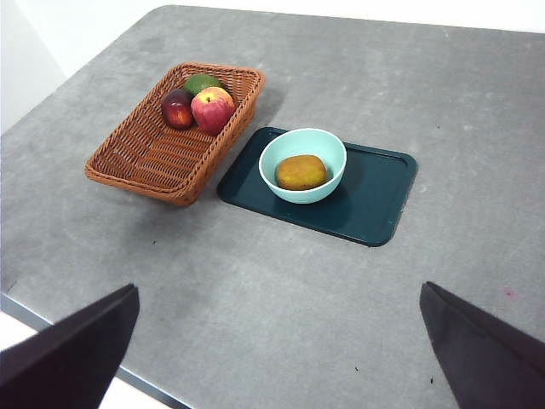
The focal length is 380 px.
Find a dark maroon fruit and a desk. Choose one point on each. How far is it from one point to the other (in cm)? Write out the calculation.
Dark maroon fruit: pixel (178, 109), depth ~ 63.9 cm
Desk: pixel (281, 290), depth ~ 47.3 cm
Difference in the image plane ~ 31.3 cm
Depth difference = 63.9 - 47.3 = 16.6 cm
Straight-line distance = sqrt(difference in the image plane**2 + depth difference**2) = sqrt(31.3**2 + 16.6**2) = 35.4 cm
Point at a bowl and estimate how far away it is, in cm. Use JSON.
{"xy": [303, 192], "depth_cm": 49.4}
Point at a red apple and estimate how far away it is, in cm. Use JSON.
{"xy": [212, 109], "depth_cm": 60.6}
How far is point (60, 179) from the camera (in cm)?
66.9
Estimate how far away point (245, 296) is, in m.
0.474
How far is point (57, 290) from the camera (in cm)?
52.9
